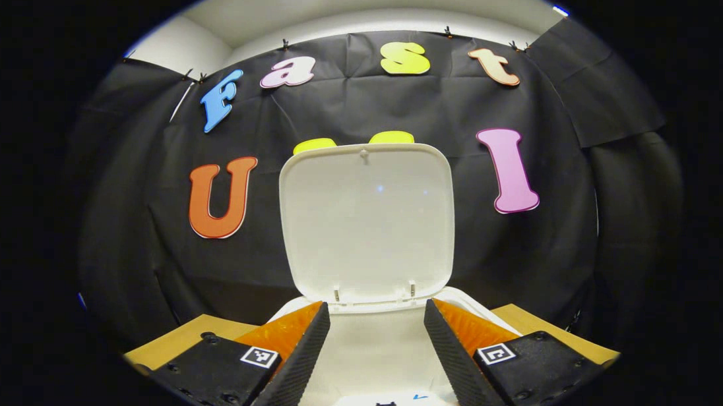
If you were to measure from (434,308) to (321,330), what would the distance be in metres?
0.081

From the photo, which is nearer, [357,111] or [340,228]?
[340,228]

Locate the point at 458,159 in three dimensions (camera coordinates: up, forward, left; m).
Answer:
(0.137, 0.518, -0.259)

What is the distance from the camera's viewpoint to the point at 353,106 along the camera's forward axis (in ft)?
1.896

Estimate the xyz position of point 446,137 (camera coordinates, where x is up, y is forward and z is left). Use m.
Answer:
(0.214, 0.533, -0.233)

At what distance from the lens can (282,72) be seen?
2.030 feet

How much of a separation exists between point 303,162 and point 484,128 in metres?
0.574

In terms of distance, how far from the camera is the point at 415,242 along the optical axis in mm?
198

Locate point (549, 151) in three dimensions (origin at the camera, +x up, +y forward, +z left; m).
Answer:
(0.217, 0.483, -0.632)

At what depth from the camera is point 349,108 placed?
1.894 ft

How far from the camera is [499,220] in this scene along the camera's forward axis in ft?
1.634

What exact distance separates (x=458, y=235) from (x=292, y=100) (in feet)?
2.294

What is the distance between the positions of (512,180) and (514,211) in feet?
0.344

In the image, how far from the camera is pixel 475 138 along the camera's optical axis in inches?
20.53

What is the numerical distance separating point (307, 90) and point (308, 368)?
2.498ft

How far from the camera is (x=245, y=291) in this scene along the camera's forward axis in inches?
19.65

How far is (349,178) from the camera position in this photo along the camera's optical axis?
201 millimetres

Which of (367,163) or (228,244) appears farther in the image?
(228,244)

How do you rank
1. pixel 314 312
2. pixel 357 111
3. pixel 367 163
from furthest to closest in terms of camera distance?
pixel 357 111
pixel 367 163
pixel 314 312

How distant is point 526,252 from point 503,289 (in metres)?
0.147

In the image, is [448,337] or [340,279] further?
[340,279]

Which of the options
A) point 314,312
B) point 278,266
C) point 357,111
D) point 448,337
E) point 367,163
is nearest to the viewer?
point 448,337

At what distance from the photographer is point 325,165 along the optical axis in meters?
0.201
